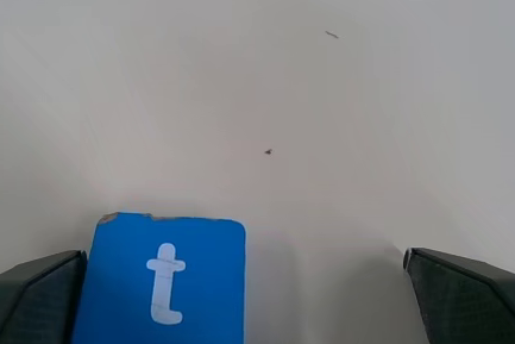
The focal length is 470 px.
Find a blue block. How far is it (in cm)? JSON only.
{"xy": [162, 307], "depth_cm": 8.9}
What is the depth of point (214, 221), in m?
0.098
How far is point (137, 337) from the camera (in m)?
0.086
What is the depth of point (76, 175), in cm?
11.5
